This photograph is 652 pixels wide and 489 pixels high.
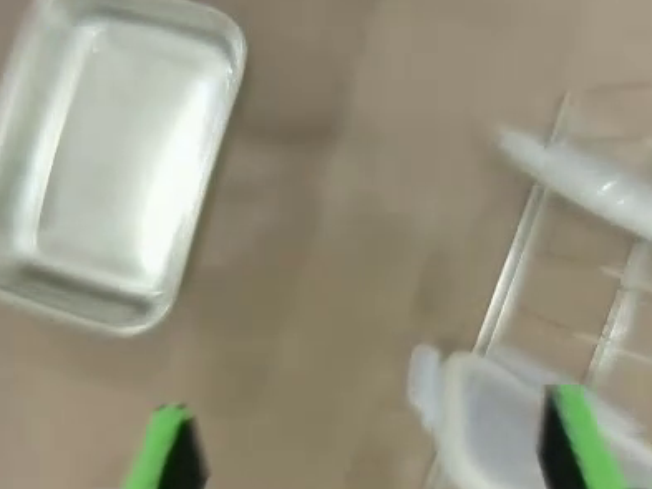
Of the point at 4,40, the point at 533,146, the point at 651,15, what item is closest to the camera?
the point at 533,146

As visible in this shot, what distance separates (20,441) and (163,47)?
0.923 feet

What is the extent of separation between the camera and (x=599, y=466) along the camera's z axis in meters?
0.10

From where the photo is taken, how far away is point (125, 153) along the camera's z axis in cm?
35.9

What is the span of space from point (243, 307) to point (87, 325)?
10.4cm

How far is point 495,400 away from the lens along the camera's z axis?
344 mm

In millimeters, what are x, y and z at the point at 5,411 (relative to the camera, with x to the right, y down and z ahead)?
(-225, 112, 368)

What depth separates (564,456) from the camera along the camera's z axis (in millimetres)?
110

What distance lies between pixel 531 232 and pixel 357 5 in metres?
0.19

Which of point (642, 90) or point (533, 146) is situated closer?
point (533, 146)

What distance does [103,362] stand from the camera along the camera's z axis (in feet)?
1.21

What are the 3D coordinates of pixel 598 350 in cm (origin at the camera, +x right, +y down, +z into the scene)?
(19.1, 7.4, 39.1)

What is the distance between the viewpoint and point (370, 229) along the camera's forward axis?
0.38 m

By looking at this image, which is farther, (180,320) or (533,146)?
(180,320)

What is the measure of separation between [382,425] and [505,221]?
0.16 metres

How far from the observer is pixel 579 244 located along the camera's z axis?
1.260ft

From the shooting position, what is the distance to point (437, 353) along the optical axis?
384 mm

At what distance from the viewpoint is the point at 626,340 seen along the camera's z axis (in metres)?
0.39

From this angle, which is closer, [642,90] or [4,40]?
[4,40]

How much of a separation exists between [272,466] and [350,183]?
193 mm

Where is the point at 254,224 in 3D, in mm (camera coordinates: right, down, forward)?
(-44, -12, 369)

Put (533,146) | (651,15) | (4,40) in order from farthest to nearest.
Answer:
(651,15)
(4,40)
(533,146)

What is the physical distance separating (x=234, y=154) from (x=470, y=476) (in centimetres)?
22.9
